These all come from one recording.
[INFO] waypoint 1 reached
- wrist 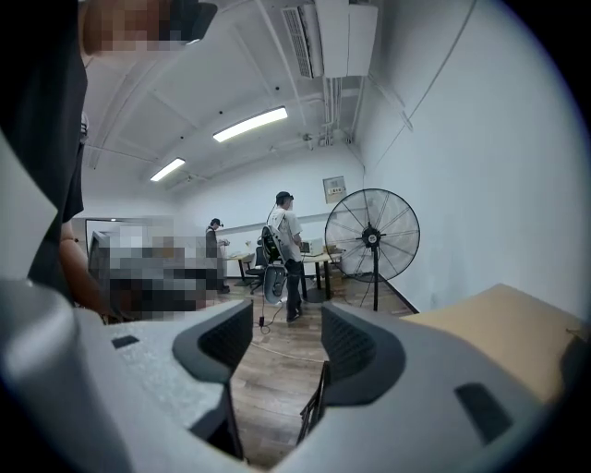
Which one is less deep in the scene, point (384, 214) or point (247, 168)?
point (384, 214)

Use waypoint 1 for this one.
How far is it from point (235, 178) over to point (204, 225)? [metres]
1.74 meters

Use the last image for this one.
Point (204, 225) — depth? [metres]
3.96 meters

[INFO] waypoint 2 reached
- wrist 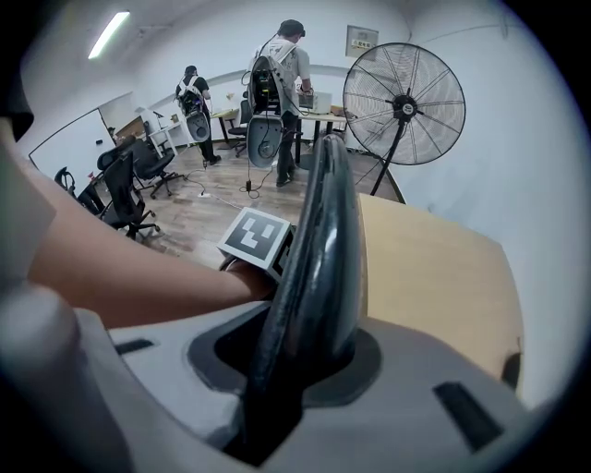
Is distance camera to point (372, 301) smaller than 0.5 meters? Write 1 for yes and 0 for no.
1

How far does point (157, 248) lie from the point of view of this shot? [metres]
1.23 meters

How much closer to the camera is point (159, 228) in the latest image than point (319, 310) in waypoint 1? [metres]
0.53 meters

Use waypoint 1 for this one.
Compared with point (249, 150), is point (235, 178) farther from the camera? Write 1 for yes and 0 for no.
1

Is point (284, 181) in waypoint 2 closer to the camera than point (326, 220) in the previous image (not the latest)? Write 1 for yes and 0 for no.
1

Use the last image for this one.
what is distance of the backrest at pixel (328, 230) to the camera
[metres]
0.07 meters

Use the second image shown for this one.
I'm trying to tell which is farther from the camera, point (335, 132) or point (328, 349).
point (335, 132)

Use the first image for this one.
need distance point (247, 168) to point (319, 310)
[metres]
3.66 meters

